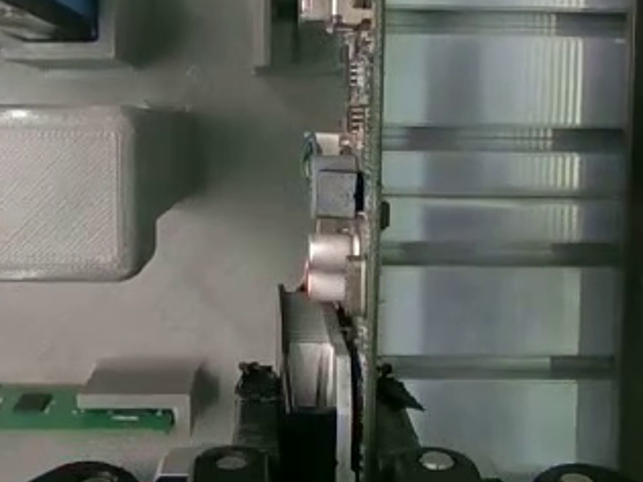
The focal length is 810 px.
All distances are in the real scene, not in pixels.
How far from the spot at (419,370) is the spot at (292,170)?
8.3 cm
Tell me how far into the scene the spot at (476,78) sits, measured from the camera.
27.3 cm
How far is the spot at (145,246) from me, looking through this camera?
13.6 cm
Compute the depth of the spot at (178,195) in camera coordinates.
26.6 cm
Find the depth of the spot at (419,370).
28.8 cm
From where the camera is, is the spot at (147,246) the more distant one compared to the spot at (292,170)? Answer yes or no.
no
Estimate the distance between the camera and the spot at (397,125).
27.5 cm
Judging from the image, how far is the spot at (147,246) from the spot at (178,195)?
13.0 cm
